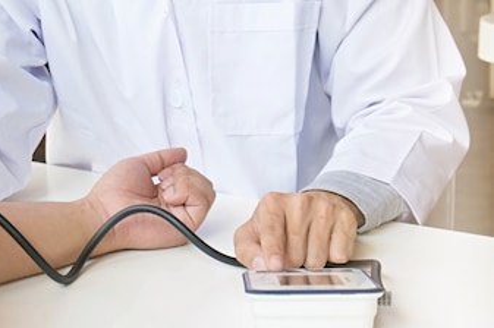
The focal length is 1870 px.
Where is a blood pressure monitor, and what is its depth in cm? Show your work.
Position in the image: (315, 305)
Edge pixels: (252, 309), (389, 299)
Apparent size = √((389 - 252)² + (309 - 299)²) = 137 px
Real size ≈ 12.5 cm
Depth = focal length · real size / apparent size = 1870 · 12.5 / 137 = 170.6 cm
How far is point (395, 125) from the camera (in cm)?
226.9
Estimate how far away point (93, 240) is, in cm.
196.8
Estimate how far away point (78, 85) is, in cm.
258.4
